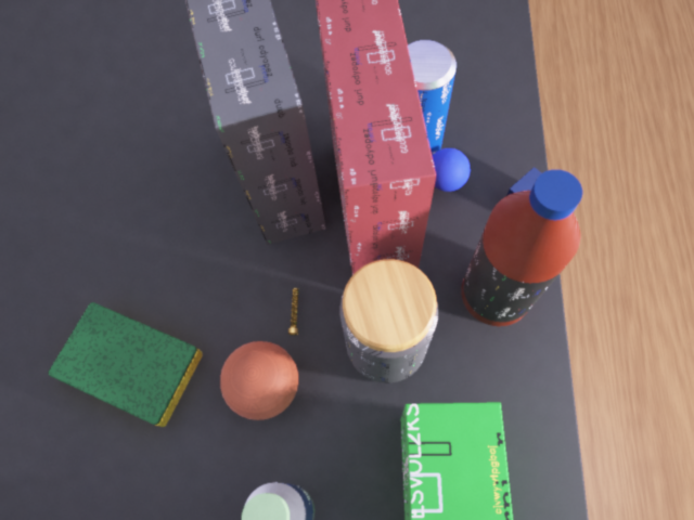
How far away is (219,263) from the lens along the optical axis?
584 mm

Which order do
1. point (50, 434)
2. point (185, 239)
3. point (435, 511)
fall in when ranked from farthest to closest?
point (185, 239), point (50, 434), point (435, 511)

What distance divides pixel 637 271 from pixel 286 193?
1.078 meters

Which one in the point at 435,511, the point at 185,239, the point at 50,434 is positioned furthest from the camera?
the point at 185,239

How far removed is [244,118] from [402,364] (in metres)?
0.220

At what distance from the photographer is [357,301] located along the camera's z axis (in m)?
0.425

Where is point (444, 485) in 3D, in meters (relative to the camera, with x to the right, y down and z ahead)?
(0.068, 0.159, 0.410)

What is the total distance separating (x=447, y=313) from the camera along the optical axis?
55.4cm

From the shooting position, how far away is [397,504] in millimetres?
495

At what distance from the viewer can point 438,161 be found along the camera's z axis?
1.871ft

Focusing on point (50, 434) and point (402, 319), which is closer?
point (402, 319)

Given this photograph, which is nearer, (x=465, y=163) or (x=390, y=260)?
(x=390, y=260)

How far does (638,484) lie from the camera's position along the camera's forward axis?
3.788ft

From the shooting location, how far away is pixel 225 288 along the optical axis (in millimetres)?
574

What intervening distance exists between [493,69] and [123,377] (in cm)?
50.3

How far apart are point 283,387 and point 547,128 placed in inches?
47.66

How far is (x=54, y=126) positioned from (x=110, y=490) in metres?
0.399

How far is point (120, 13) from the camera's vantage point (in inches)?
28.05

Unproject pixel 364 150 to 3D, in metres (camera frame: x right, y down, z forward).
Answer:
(0.012, -0.072, 0.380)

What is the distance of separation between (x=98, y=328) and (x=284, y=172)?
0.763ft

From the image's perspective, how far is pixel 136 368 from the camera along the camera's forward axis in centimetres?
52.3

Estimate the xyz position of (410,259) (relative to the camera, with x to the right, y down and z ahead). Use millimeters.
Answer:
(54, 0, 502)
